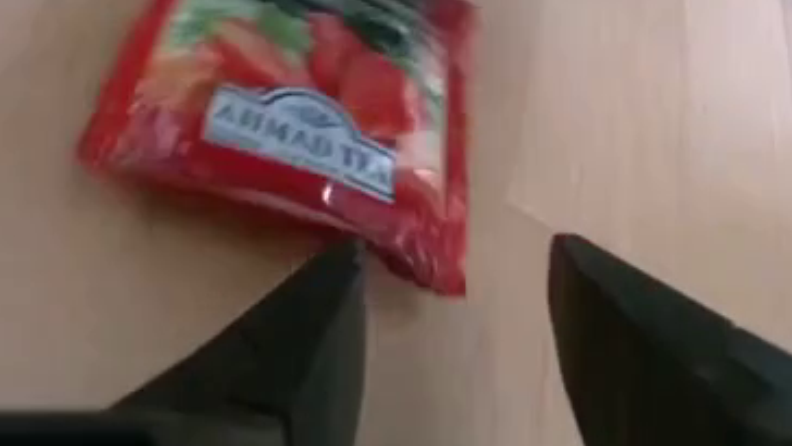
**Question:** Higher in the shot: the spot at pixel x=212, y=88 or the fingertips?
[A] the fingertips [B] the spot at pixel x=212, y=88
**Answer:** [B]

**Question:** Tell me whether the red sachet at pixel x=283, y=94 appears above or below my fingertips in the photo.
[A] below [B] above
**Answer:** [B]

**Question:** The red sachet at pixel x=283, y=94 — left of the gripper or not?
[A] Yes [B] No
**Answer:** [A]

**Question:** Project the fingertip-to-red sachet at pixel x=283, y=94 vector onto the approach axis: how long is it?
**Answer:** 0.019 m

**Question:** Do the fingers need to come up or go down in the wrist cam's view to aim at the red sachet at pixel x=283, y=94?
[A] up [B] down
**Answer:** [A]

